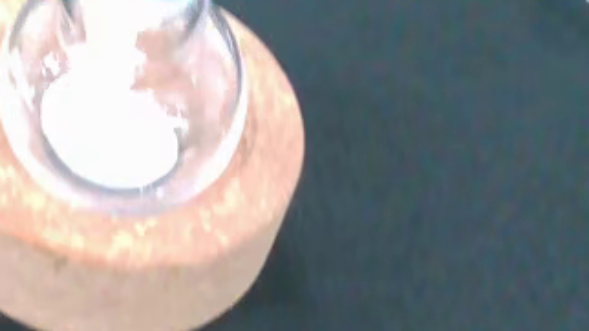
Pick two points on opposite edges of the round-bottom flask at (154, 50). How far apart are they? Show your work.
Real span ≈ 4.6 cm
Opposite edges: (0, 50), (238, 50)
Span in pixels = 238 − 0 = 238 px
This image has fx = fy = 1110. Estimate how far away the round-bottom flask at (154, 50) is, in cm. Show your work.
Distance = focal length × real span ÷ span in pixels = 1110 × 4.6 ÷ 238 = 21.5 cm
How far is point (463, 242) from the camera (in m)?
0.272
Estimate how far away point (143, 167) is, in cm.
21.7
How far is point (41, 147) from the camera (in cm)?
21.4
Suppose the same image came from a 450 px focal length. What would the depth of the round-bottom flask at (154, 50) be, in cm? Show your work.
Distance = focal length × real span ÷ span in pixels = 450 × 4.6 ÷ 238 = 8.7 cm
